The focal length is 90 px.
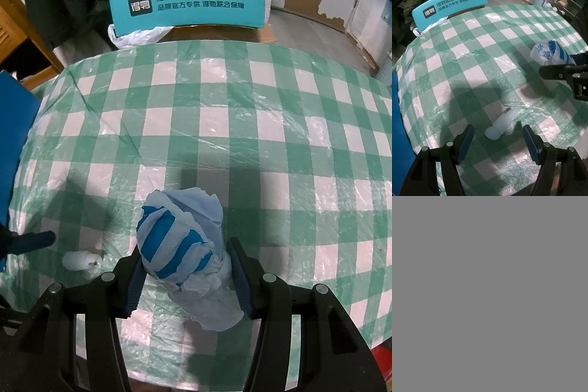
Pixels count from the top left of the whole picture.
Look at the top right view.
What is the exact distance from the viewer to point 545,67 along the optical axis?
0.091m

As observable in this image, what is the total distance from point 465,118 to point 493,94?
55mm

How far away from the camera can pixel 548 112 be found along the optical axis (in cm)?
13.2

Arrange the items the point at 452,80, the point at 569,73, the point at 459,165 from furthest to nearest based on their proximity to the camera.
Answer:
the point at 452,80 > the point at 459,165 > the point at 569,73

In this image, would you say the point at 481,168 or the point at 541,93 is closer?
the point at 481,168

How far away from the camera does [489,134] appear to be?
0.119m

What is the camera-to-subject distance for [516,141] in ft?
0.398

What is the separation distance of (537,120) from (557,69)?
0.086m

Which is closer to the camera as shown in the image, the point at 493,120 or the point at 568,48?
the point at 493,120

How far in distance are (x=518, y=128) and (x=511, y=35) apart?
192 mm

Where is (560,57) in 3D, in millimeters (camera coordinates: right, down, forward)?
(77, -47, 73)

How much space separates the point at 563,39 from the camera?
177 millimetres

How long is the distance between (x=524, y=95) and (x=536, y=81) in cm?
3.8

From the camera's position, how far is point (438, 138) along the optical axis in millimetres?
112

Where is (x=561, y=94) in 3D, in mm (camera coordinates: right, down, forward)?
(137, -8, 139)

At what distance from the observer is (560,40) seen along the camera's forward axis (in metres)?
0.176

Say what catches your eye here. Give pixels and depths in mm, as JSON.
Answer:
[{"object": "small white plastic bottle", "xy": [500, 126], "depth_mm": 119}]

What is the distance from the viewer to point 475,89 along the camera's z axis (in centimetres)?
14.1
